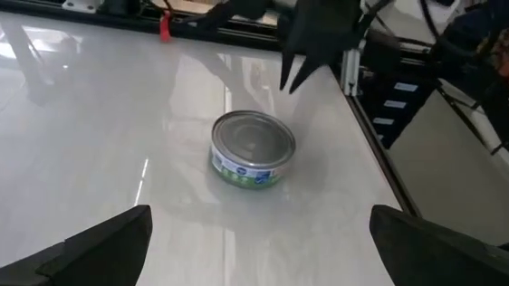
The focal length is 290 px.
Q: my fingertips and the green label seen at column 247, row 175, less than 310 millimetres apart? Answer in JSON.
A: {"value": true}
